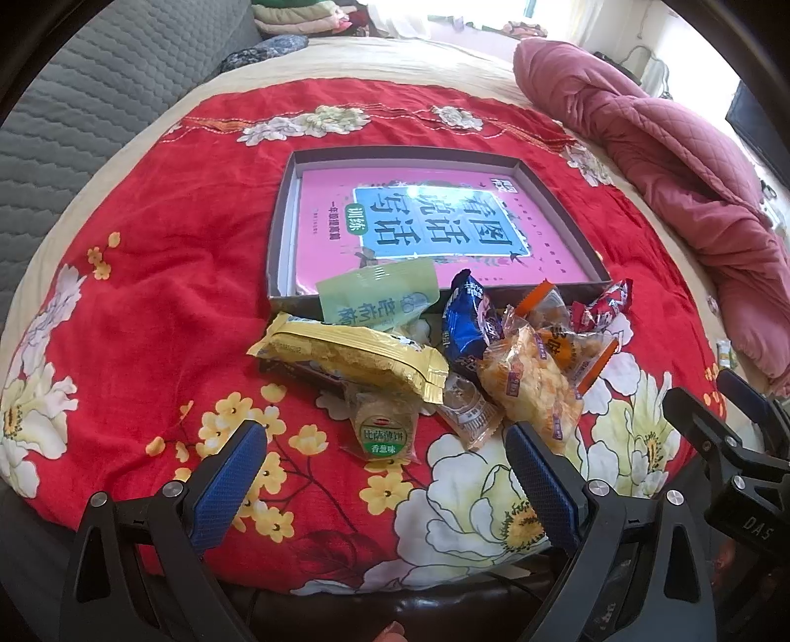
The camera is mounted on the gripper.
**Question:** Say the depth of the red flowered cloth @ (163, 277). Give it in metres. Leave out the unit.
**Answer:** 0.22

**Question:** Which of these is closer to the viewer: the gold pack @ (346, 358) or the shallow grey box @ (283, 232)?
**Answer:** gold pack

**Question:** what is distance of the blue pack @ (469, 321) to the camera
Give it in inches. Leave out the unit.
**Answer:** 7

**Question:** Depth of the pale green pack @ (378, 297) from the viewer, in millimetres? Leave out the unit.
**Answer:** 191

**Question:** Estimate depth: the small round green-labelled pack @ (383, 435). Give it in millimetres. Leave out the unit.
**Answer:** 161

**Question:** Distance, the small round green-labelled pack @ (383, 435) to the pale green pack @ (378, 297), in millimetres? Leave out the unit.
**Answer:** 85

